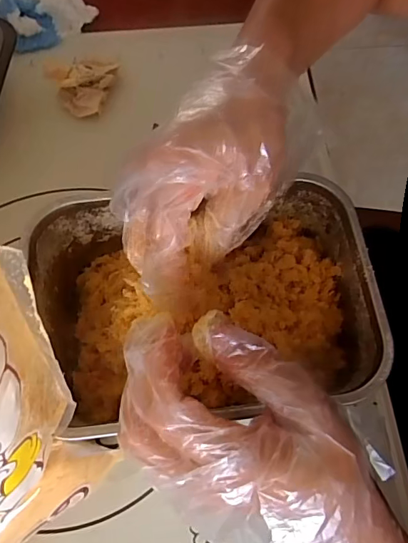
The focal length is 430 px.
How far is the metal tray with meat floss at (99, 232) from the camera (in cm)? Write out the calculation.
Edges: (43, 326), (376, 280)
True size ≈ 23.5 cm
Apparent size = √((376 − 43)² + (326 − 280)²) = 336 px
Depth = focal length × true size ÷ apparent size = 430 × 23.5 ÷ 336 = 30.1 cm
